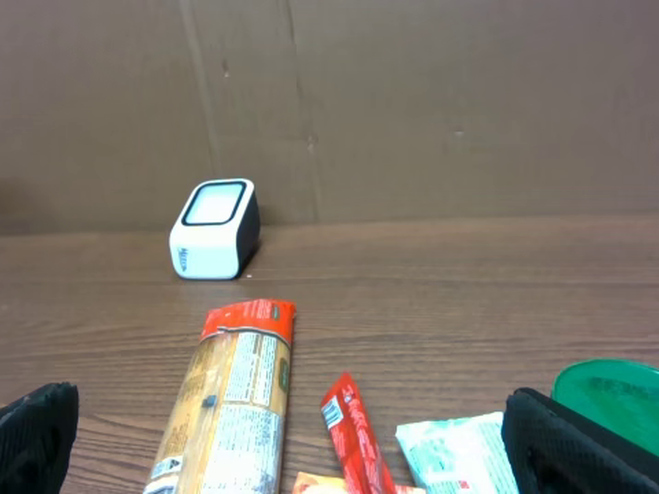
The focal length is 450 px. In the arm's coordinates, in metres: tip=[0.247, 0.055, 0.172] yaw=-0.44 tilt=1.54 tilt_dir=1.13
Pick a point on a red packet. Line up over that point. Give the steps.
Red packet: pixel (365, 468)
Where the gripper would land: below the picture
Offset right in the picture ≈ 0.017 m
Offset up in the picture ≈ 0.097 m
Picture right, in the arm's axes = (cos(yaw), sin(yaw)) = (cos(-0.44), sin(-0.44)) = (0.905, -0.426)
Picture up, in the arm's axes = (-sin(yaw), cos(yaw)) = (0.426, 0.905)
Move = offset right × picture right + offset up × picture up = 0.017 × (0.905, -0.426) + 0.097 × (0.426, 0.905) = (0.057, 0.081) m
Target = tip + move = (0.247, 0.055) + (0.057, 0.081) = (0.304, 0.136) m
Distance to move = √(0.057² + 0.081²) = 0.099 m
Lined up to begin with (within 0.02 m)? 0.099 ≥ 0.02, so no
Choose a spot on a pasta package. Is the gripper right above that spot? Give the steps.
Pasta package: pixel (218, 454)
Where the gripper would land: below the picture
Offset right in the picture ≈ -0.068 m
Offset up in the picture ≈ 0.115 m
Picture right, in the arm's axes = (cos(yaw), sin(yaw)) = (cos(-0.44), sin(-0.44)) = (0.905, -0.426)
Picture up, in the arm's axes = (-sin(yaw), cos(yaw)) = (0.426, 0.905)
Move = offset right × picture right + offset up × picture up = -0.068 × (0.905, -0.426) + 0.115 × (0.426, 0.905) = (-0.013, 0.133) m
Target = tip + move = (0.247, 0.055) + (-0.013, 0.133) = (0.234, 0.188) m
Distance to move = √((-0.013)² + 0.133²) = 0.134 m
Lined up (within 0.02 m)? 0.134 ≥ 0.02, so no
